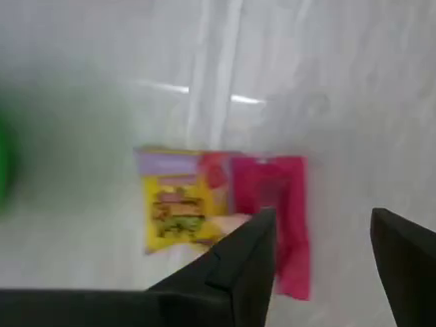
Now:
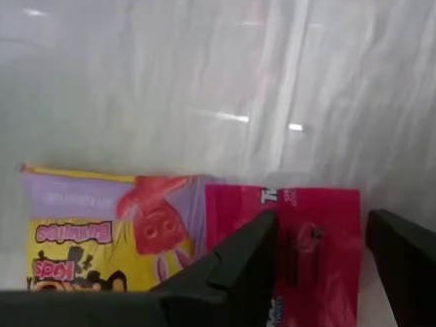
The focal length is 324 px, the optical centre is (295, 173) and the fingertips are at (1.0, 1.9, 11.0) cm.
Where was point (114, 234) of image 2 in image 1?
[196, 180]
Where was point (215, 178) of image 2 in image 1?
[236, 151]
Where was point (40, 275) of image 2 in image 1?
[162, 200]
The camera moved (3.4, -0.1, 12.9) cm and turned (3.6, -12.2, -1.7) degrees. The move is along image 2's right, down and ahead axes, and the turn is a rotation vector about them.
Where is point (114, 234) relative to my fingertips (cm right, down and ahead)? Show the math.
In image 1: (196, 180)
Lens distortion: small
Without the rotation = (196, 180) rotated by (-3.6, 12.2, 1.7) degrees = (267, 198)
Parallax in x = 267 - 114 = 153 px
Pixels from centre = 267 - 295 = -28 px
Depth = (focal length * move right - pixels from centre * move ahead) / parallax = (324 * 3.4 - (-28) * 12.9) / 153 = (1101.6 - (-361.2)) / 153 = 1462.8 / 153 = 9.6 cm
Right of the camera = (x - centre x) * depth / focal length = (114 - 295) * 9.6 / 324 = -5.4 cm
Down from the camera = (y - centre y) * depth / focal length = (234 - 173) * 9.6 / 324 = 1.8 cm
Offset = (right, down, depth) - fingertips = (-5.4, 1.8, 9.6) - (1.0, 1.9, 11.0) = (-6.4, -0.1, -1.4) cm
Between the fingers? no
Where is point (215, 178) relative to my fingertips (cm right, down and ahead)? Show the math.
In image 1: (236, 151)
Lens distortion: small
Without the rotation = (236, 151) rotated by (-3.6, 12.2, 1.7) degrees = (306, 171)
Parallax in x = 306 - 215 = 91 px
Pixels from centre = 306 - 295 = 11 px
Depth = (focal length * move right - pixels from centre * move ahead) / parallax = (324 * 3.4 - 11 * 12.9) / 91 = (1101.6 - 141.9) / 91 = 959.7 / 91 = 10.5 cm
Right of the camera = (x - centre x) * depth / focal length = (215 - 295) * 10.5 / 324 = -2.6 cm
Down from the camera = (y - centre y) * depth / focal length = (178 - 173) * 10.5 / 324 = 0.2 cm
Offset = (right, down, depth) - fingertips = (-2.6, 0.2, 10.5) - (1.0, 1.9, 11.0) = (-3.6, -1.7, -0.5) cm
Between the fingers? maybe
